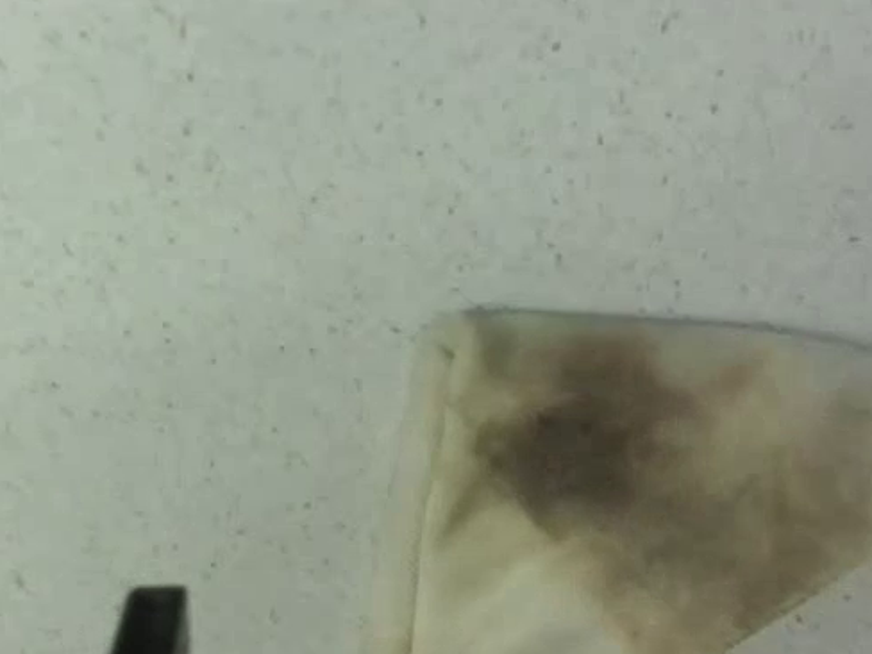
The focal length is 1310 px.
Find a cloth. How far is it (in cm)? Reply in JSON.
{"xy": [662, 465], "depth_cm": 40.4}
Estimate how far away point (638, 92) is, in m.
0.390
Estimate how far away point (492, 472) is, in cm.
41.0
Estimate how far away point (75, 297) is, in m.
0.407
